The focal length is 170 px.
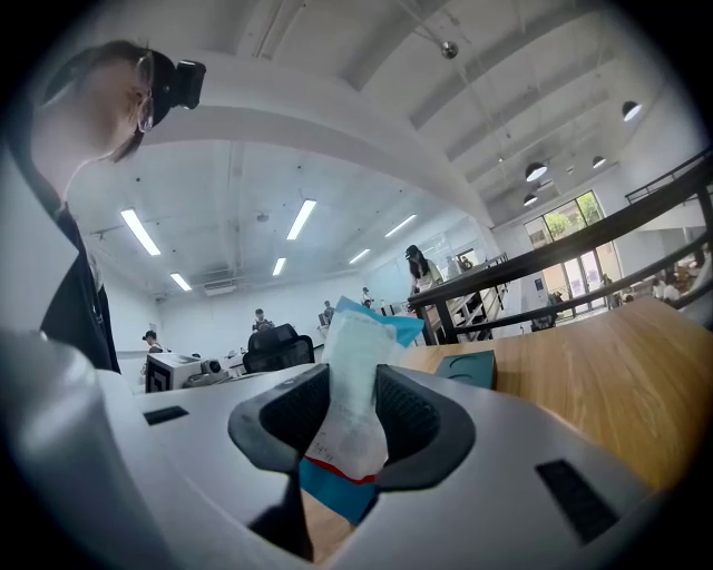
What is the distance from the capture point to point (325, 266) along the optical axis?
684.2 centimetres

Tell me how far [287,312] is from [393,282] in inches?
165.68

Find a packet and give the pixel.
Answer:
(359, 341)

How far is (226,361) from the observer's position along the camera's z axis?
12.989 ft

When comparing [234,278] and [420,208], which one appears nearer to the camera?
[234,278]

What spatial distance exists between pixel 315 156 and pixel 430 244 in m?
4.56

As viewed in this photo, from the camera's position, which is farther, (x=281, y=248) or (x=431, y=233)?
(x=431, y=233)

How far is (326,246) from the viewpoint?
609.0 cm

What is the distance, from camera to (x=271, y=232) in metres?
4.04

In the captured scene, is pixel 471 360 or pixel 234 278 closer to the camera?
pixel 471 360

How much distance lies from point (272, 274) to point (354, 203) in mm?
3784

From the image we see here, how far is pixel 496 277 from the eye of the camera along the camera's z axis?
0.58m

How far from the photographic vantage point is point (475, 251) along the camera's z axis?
6.45 m

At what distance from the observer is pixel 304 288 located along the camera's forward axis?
6556mm

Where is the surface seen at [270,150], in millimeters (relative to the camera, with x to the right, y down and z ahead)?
(-1357, -2072, 2091)

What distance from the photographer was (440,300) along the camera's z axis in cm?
81.0

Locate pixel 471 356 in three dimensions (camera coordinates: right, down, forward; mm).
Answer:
(323, 211, 391)

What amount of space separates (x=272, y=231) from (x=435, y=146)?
14.668ft
